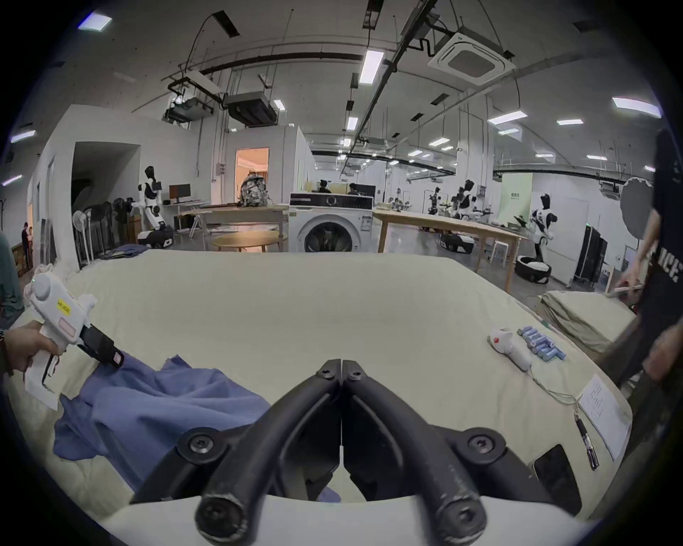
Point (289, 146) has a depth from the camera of 5.19 m.
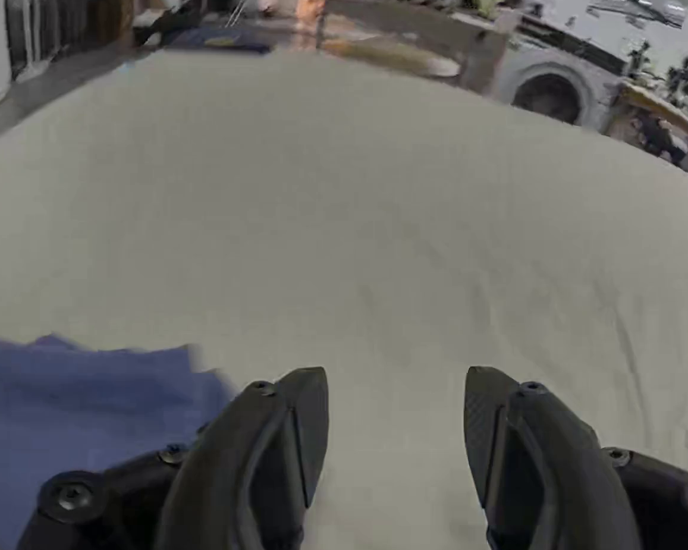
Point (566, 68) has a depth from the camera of 1.01 m.
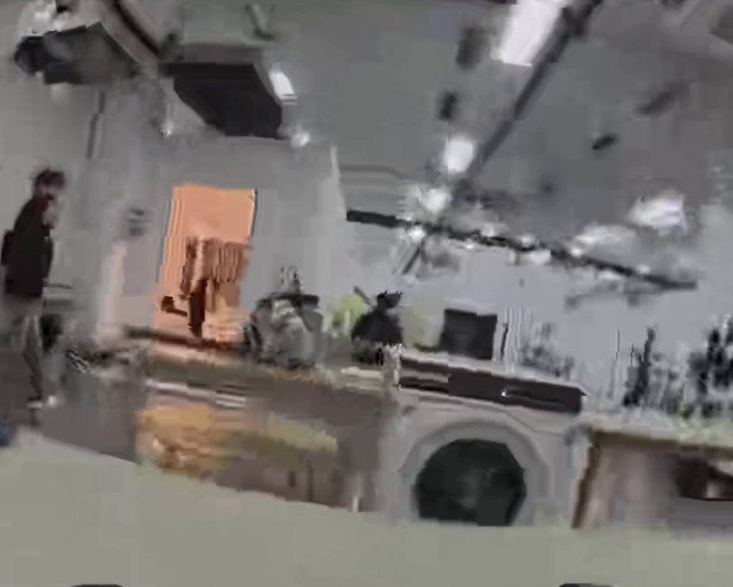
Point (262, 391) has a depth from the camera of 1.51 m.
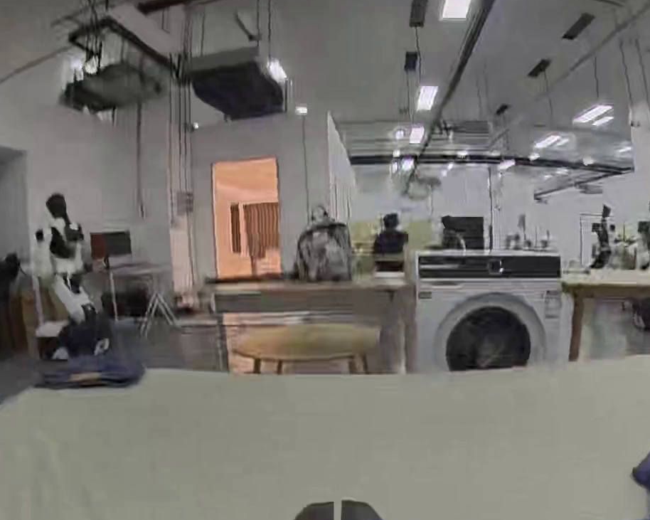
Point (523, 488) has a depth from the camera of 0.44 m.
